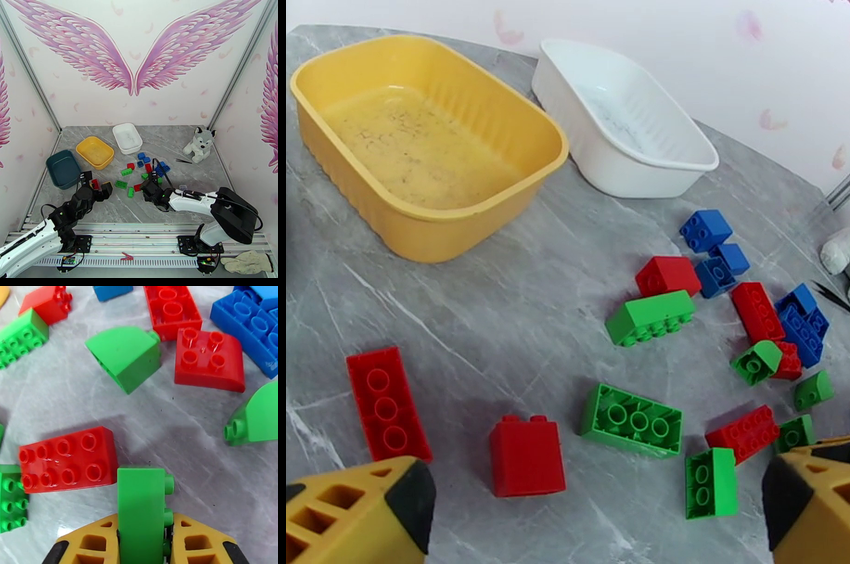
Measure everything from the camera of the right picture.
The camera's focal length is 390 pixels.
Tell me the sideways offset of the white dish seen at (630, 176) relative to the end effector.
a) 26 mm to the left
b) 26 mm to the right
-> b) 26 mm to the right
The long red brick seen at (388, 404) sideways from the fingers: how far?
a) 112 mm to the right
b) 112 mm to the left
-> b) 112 mm to the left
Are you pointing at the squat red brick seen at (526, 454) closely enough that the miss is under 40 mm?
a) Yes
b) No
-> b) No
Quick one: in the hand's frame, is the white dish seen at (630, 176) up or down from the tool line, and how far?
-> 17 mm up
